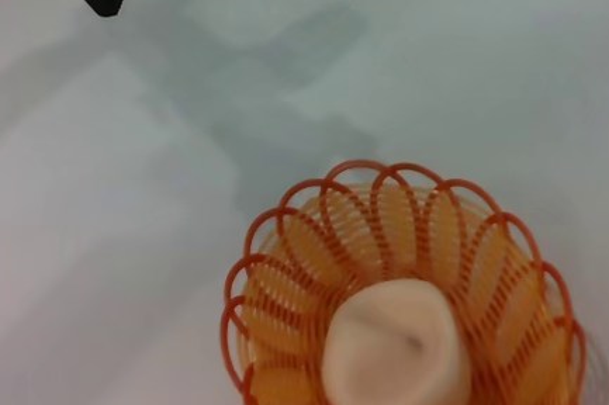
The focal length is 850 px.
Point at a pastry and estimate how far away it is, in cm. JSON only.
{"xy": [398, 348], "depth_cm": 33.0}
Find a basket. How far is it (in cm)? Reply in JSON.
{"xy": [512, 311], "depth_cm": 35.3}
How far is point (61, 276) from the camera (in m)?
0.46
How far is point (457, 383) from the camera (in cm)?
32.1
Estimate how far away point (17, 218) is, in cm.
49.8
